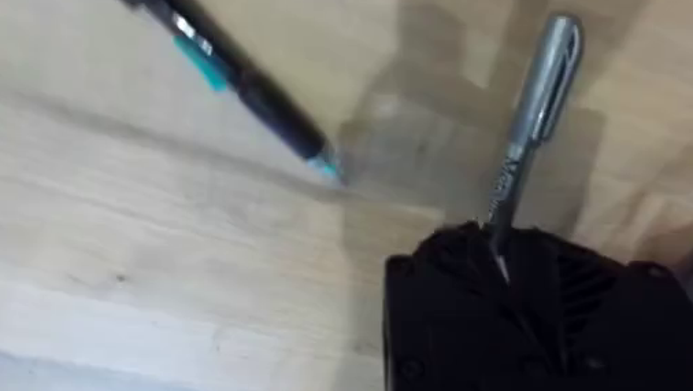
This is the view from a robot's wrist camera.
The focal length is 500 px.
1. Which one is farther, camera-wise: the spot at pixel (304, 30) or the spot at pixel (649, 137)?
Ranking the spot at pixel (304, 30) and the spot at pixel (649, 137) by depth, the farther comes out as the spot at pixel (649, 137).
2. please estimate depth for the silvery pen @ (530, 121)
From the lens, the silvery pen @ (530, 121) is about 190 mm away.
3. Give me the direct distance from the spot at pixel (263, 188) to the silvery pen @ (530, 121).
The real-world distance between the spot at pixel (263, 188) and the silvery pen @ (530, 121) is approximately 109 mm.
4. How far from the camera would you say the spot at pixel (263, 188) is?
The spot at pixel (263, 188) appears at a camera distance of 206 mm.
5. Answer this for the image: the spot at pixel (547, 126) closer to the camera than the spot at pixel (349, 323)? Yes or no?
Yes
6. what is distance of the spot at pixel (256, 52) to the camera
The camera is separated from the spot at pixel (256, 52) by 175 mm.
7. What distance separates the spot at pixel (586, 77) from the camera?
The camera depth at the spot at pixel (586, 77) is 184 mm.
